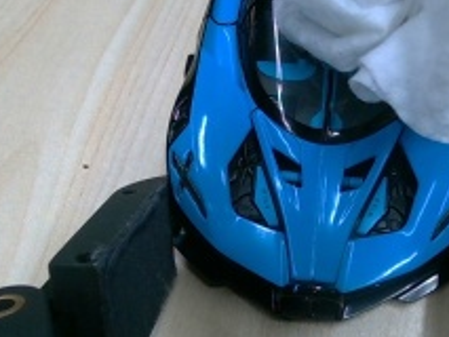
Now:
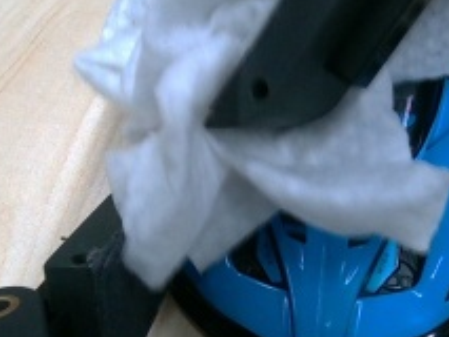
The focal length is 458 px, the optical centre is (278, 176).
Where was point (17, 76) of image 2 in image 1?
[35, 27]
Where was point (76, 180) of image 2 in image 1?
[95, 116]
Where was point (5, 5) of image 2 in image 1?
out of view
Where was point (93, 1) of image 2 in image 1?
out of view
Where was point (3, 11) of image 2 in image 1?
out of view
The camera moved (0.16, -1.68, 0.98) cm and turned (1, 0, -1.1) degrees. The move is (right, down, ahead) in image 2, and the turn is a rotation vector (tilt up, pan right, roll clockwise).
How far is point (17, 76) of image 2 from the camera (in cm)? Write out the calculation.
Same point in image 1: (35, 27)
Lens distortion: small
Without the rotation = (35, 27) rotated by (-1, 0, 1.1) degrees = (39, 31)
Disparity in y = 31 - 76 = -45 px
Pixels from centre = 31 - 176 = -145 px
Depth = (focal length * move down - pixels from centre * move ahead) / disparity = (458 * (-1.68) - (-145) * 0.98) / (-45) = (-769.44 - (-142.1)) / (-45) = -627.34 / (-45) = 13.9 cm
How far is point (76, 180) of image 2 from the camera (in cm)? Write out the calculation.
Same point in image 1: (95, 116)
Lens distortion: small
Without the rotation = (95, 116) rotated by (-1, 0, 1.1) degrees = (97, 121)
Disparity in y = 121 - 180 = -59 px
Pixels from centre = 121 - 176 = -55 px
Depth = (focal length * move down - pixels from centre * move ahead) / disparity = (458 * (-1.68) - (-55) * 0.98) / (-59) = (-769.44 - (-53.9)) / (-59) = -715.54 / (-59) = 12.1 cm
